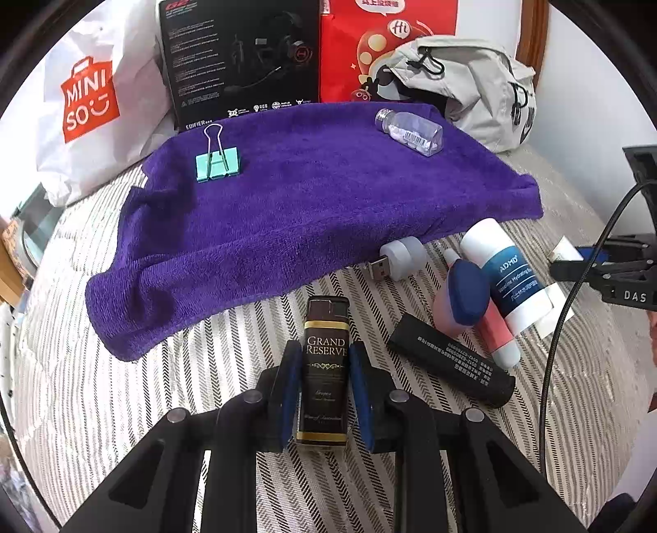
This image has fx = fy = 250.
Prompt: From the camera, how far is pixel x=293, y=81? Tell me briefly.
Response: The camera is separated from pixel x=293, y=81 by 27 cm.

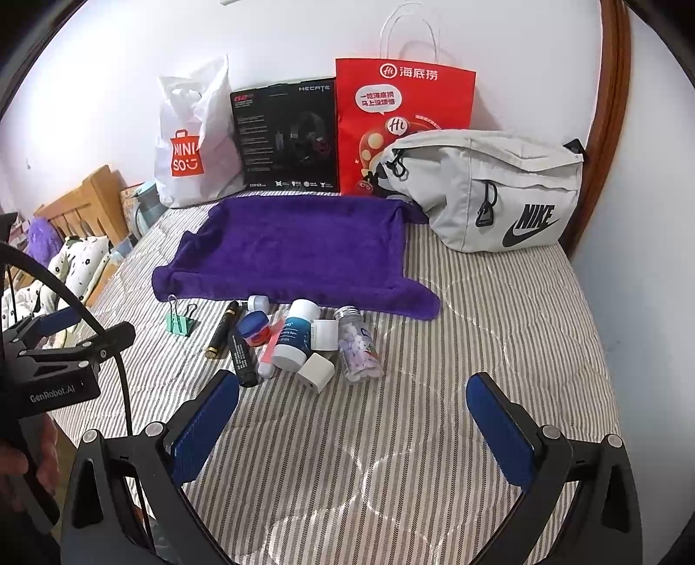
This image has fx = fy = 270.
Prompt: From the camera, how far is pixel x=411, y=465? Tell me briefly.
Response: The camera is separated from pixel x=411, y=465 by 21 cm.

